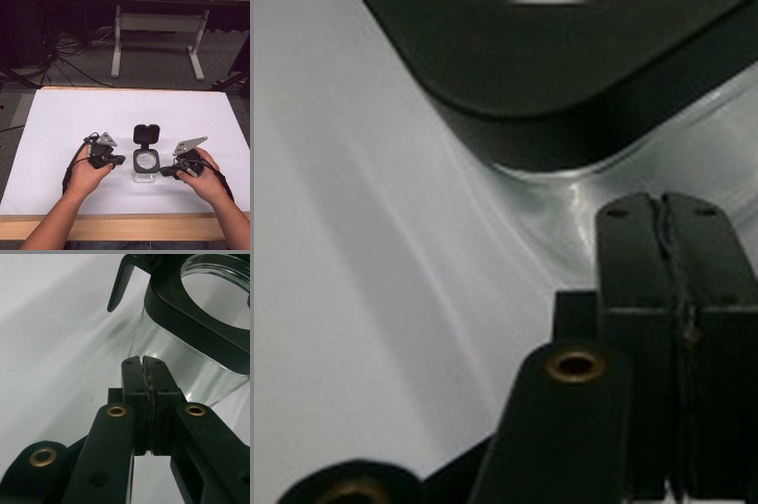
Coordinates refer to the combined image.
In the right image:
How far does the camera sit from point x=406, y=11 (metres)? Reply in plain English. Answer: Point x=406, y=11 sits 0.087 metres from the camera.
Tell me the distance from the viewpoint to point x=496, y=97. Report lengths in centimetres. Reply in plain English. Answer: The distance between the lens and point x=496, y=97 is 8.0 centimetres.
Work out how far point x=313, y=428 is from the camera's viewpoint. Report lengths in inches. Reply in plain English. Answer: Point x=313, y=428 lies at roughly 6.4 inches from the camera.
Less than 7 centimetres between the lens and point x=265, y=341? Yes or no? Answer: no
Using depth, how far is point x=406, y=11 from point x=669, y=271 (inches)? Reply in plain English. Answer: The real-world distance between point x=406, y=11 and point x=669, y=271 is approximately 1.8 inches.
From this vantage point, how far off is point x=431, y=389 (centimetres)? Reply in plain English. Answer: Point x=431, y=389 sits 15.9 centimetres from the camera.
